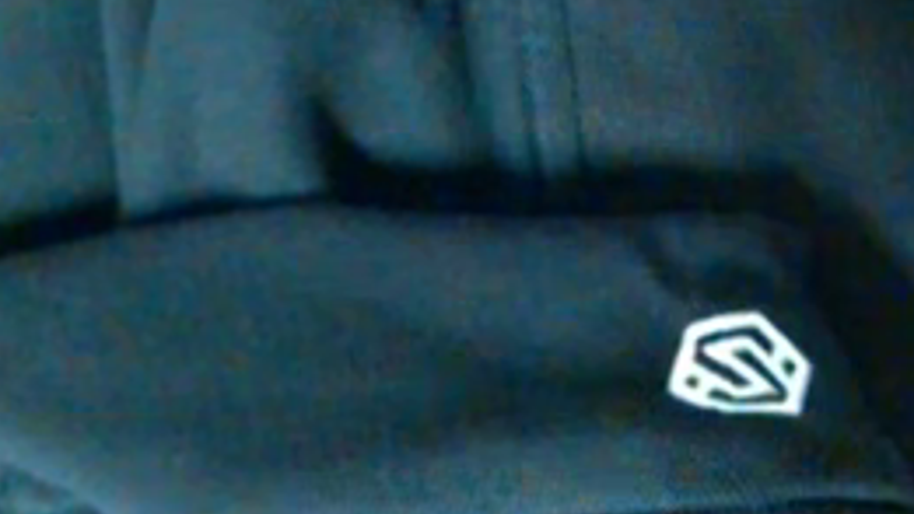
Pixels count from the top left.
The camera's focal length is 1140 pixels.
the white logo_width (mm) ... 19
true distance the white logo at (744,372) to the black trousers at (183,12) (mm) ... 106
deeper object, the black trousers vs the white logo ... black trousers
